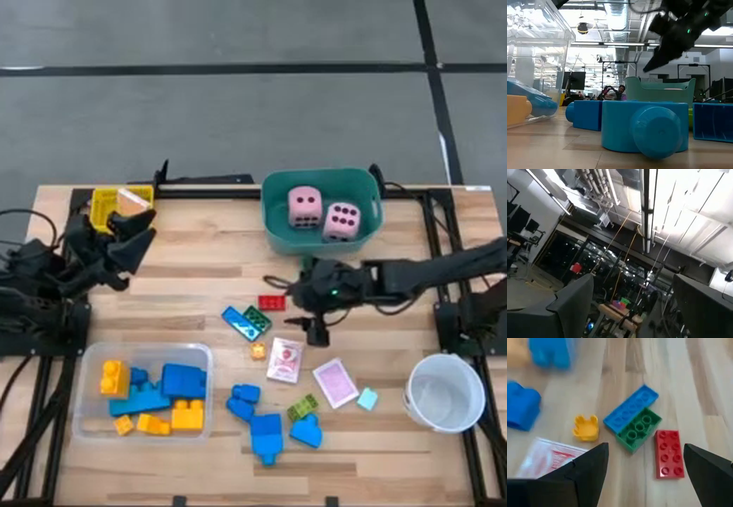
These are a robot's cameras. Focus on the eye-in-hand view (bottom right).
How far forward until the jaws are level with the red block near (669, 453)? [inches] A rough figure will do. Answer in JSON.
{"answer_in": 3}
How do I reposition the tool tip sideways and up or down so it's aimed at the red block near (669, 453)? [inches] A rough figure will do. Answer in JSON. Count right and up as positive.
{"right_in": 2, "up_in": -2}
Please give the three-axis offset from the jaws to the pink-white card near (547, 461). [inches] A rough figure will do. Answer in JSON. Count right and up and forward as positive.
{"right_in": -4, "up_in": -2, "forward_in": 2}
